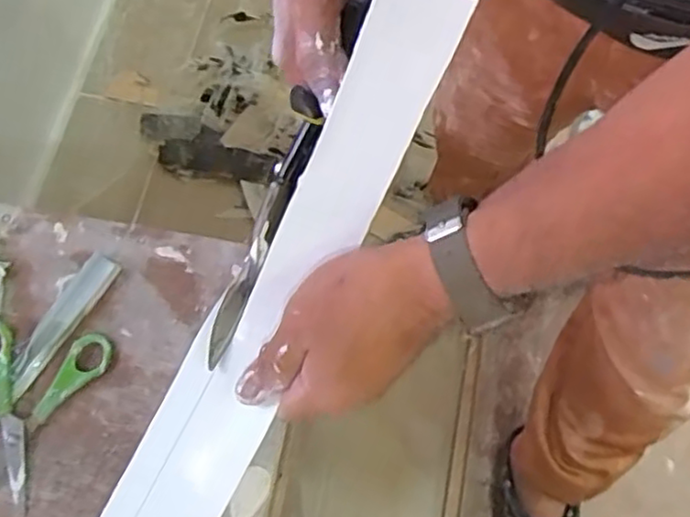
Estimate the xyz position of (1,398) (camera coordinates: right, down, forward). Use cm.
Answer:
(-21.7, 8.9, 43.3)

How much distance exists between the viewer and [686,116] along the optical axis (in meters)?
0.23

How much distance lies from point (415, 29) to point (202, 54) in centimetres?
102.6

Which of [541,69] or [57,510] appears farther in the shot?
[541,69]

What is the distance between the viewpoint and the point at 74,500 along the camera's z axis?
16.67 inches

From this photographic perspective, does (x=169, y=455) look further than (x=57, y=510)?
No

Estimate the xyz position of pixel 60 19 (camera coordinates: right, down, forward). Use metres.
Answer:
(-0.497, -0.417, 1.183)

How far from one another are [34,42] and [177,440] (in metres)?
0.97

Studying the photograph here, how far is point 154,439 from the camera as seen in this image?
1.205ft

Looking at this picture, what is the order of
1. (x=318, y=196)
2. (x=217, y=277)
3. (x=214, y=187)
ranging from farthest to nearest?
(x=214, y=187) → (x=217, y=277) → (x=318, y=196)

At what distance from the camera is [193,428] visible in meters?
0.36

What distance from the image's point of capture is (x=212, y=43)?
1.26 meters

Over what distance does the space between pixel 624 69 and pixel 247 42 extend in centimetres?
87.1

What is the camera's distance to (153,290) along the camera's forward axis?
18.69 inches

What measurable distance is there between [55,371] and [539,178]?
1.095 feet

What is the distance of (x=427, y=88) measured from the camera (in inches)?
12.18

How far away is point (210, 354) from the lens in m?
0.36

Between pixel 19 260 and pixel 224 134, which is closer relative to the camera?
pixel 19 260

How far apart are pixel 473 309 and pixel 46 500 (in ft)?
0.98

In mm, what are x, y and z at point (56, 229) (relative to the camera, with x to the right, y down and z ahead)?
(-207, -21, 491)

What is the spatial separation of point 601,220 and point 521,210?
3.2 centimetres

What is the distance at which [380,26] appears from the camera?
29.8 cm

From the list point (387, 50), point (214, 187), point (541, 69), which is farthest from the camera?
point (214, 187)
